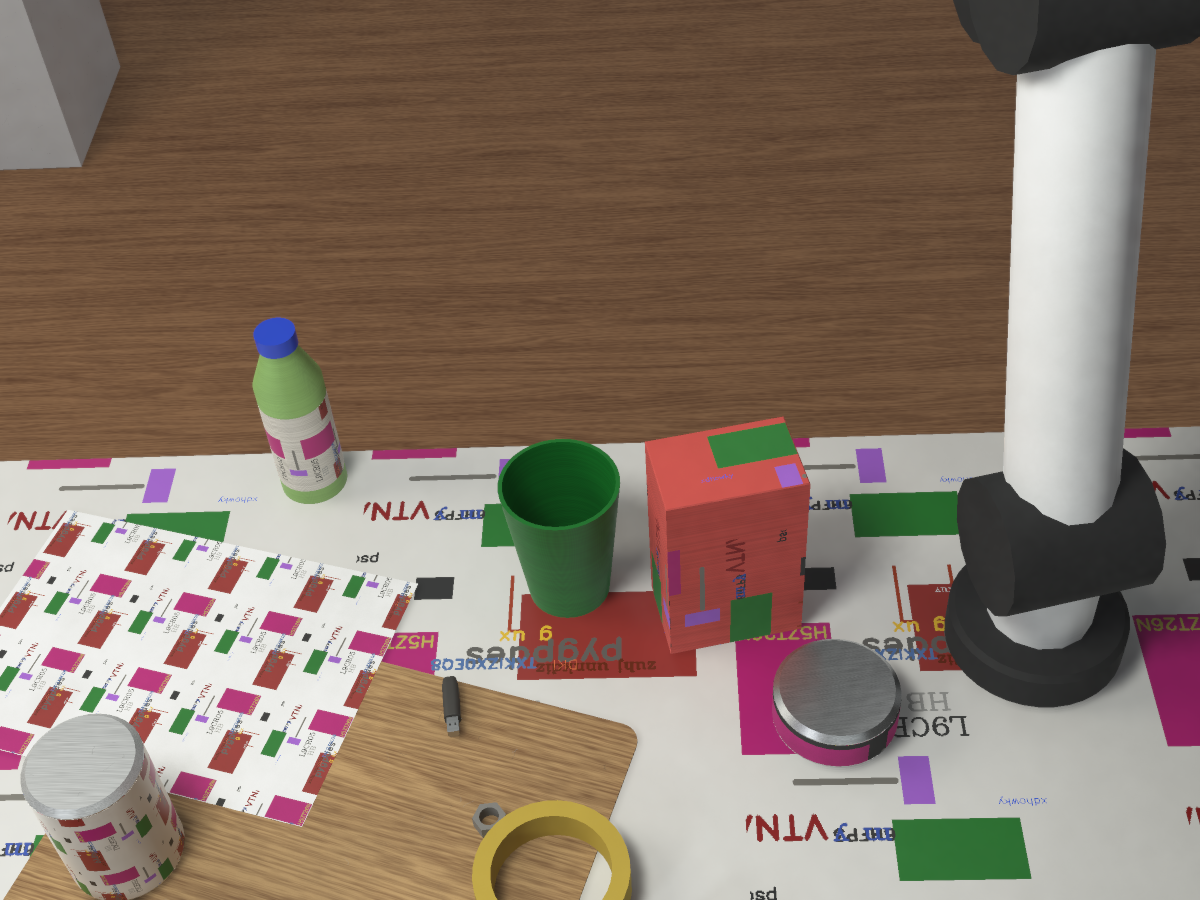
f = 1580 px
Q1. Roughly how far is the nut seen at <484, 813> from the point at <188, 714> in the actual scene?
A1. 230mm

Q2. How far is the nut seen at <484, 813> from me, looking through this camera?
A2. 1037mm

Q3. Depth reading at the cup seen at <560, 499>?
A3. 1151mm

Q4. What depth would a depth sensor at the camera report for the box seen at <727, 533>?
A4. 1039mm

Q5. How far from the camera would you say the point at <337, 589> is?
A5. 1178mm

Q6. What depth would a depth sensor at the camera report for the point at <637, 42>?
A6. 2801mm

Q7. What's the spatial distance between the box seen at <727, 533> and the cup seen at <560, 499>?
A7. 159mm

